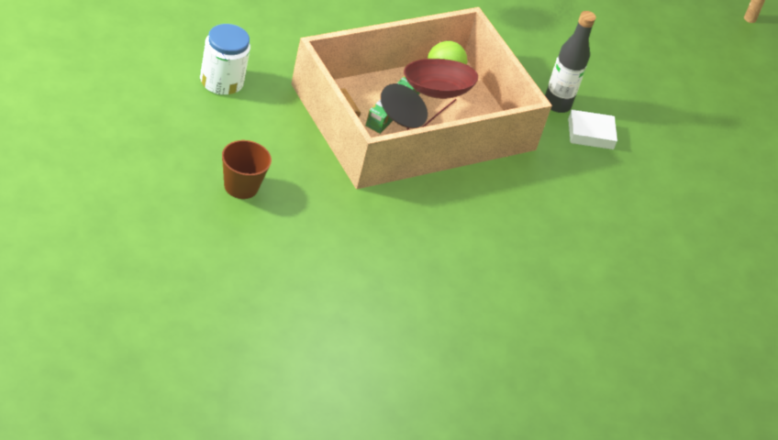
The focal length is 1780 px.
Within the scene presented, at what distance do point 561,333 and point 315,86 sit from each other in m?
0.680

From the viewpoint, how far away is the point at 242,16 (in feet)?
11.851

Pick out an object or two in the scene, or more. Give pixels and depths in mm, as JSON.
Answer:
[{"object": "bowl", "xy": [440, 77], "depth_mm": 3468}, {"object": "cup", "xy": [244, 168], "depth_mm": 3283}]

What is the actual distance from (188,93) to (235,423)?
0.789 metres

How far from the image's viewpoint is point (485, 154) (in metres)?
3.434

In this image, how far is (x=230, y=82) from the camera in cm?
340.9

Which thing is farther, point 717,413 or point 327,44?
point 327,44

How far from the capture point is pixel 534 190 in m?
3.420

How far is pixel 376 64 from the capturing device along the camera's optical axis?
355.2 cm

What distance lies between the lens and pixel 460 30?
11.789 ft

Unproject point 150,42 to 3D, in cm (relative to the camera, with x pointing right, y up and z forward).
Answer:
(-47.0, 35.0, 350.2)

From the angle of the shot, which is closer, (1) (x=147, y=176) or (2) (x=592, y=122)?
(1) (x=147, y=176)

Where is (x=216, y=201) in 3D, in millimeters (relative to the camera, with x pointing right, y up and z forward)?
(-315, 34, 3236)

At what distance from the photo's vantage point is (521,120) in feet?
11.177

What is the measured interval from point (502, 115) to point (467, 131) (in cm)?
7.5

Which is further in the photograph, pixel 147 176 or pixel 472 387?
pixel 147 176

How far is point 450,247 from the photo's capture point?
3270 mm

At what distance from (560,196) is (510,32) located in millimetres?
481
